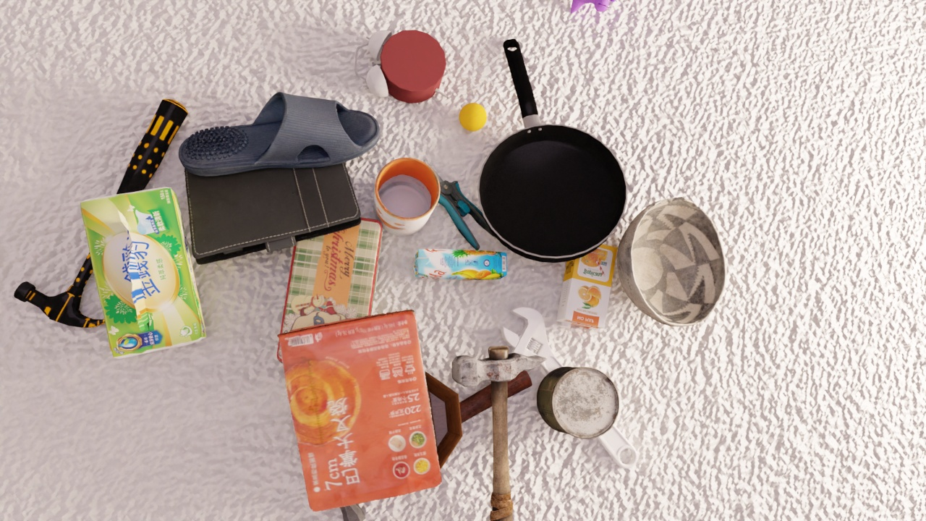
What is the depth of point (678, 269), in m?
0.89
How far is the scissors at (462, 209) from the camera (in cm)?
93.5
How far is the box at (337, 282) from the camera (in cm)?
87.5
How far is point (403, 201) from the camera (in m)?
0.84
